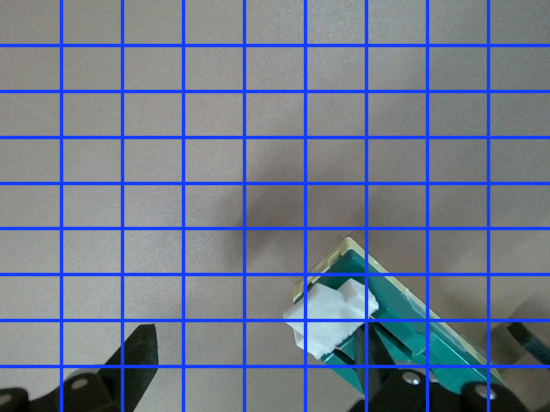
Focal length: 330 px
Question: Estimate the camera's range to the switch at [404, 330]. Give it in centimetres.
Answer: 14.0

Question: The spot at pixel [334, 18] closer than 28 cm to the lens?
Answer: Yes

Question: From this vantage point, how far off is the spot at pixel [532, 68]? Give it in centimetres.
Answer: 14.9

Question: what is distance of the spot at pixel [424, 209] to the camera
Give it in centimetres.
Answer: 17.1

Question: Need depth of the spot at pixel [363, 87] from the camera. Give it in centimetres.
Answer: 15.9

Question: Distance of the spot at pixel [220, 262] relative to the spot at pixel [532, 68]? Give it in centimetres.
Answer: 18.1

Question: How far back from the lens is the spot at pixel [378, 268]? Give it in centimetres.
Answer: 17.1

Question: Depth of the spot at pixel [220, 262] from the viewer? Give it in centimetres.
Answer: 19.1

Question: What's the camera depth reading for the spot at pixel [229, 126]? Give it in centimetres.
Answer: 17.0

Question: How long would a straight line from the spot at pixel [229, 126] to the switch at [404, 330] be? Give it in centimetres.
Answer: 12.6

